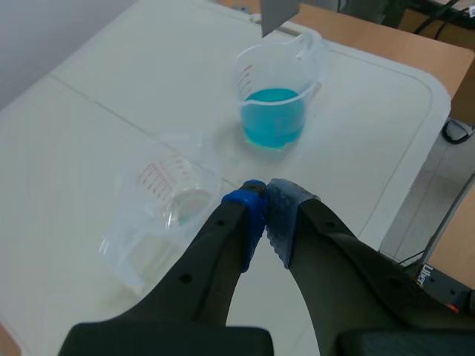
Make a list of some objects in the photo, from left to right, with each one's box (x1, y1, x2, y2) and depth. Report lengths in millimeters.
clear plastic measuring cup: [99, 135, 221, 288], 328 mm
clear plastic measuring cup: [234, 33, 327, 147], 367 mm

